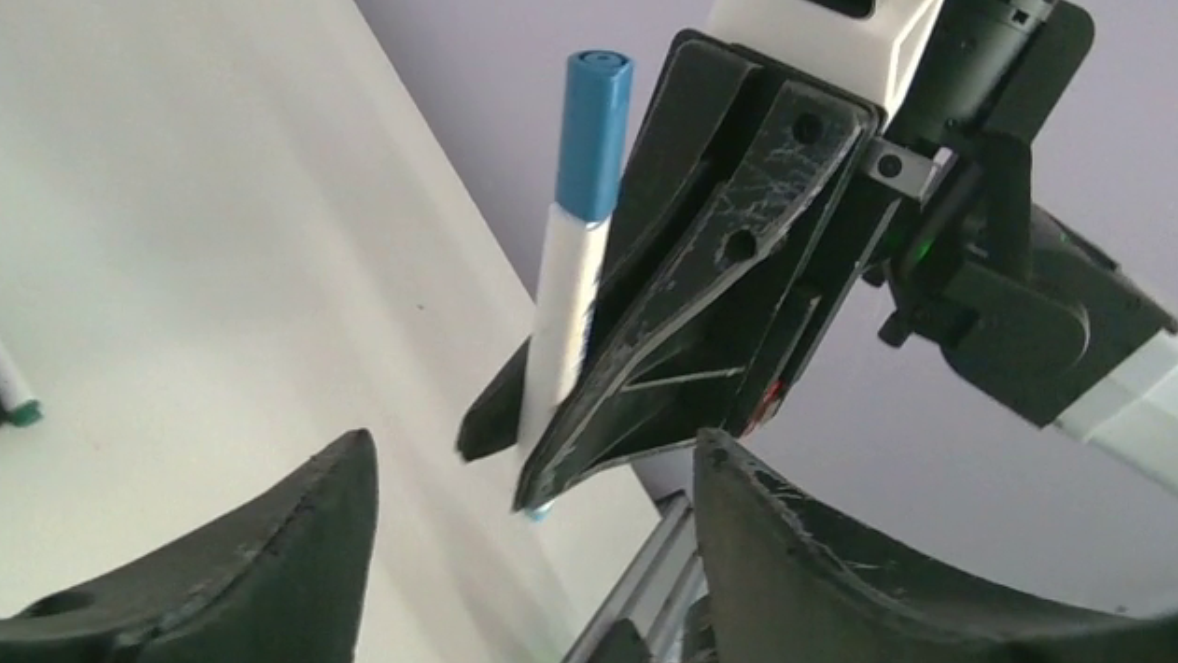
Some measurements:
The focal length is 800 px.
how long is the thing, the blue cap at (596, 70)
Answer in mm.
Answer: Around 31 mm, longest side.
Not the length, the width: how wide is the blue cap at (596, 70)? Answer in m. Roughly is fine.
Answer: It's about 0.01 m across.
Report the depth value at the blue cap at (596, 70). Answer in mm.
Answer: The camera is 142 mm from the blue cap at (596, 70).
